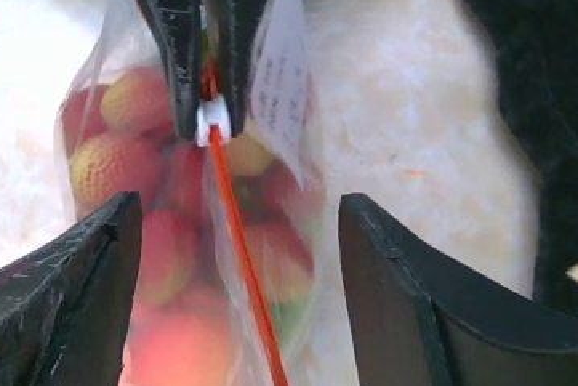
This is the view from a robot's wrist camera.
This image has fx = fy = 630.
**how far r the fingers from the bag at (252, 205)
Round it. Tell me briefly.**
approx 11 cm

